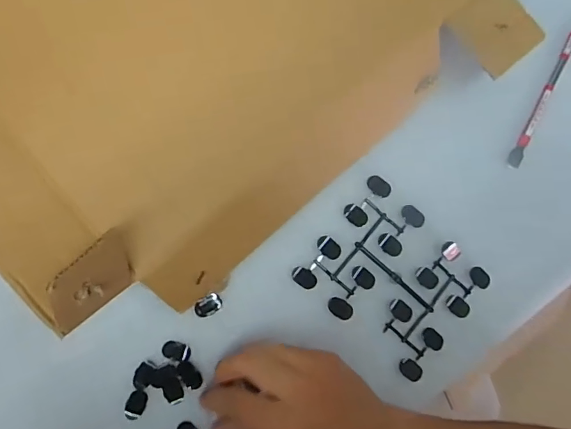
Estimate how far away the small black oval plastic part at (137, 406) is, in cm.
32.7
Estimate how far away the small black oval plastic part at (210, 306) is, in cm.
33.8
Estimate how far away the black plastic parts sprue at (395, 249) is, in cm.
35.7
